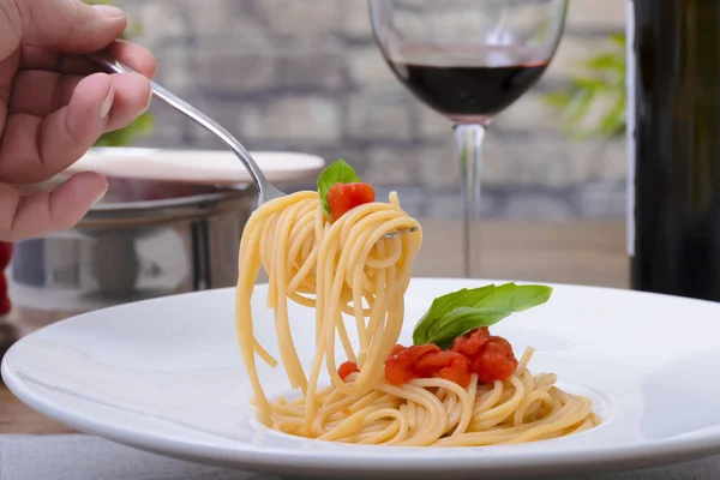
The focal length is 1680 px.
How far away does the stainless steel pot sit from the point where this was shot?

approx. 0.756 m

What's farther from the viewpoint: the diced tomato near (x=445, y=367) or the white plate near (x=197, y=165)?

the white plate

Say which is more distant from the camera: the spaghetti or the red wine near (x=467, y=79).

the red wine

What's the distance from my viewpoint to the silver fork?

approx. 0.693 m

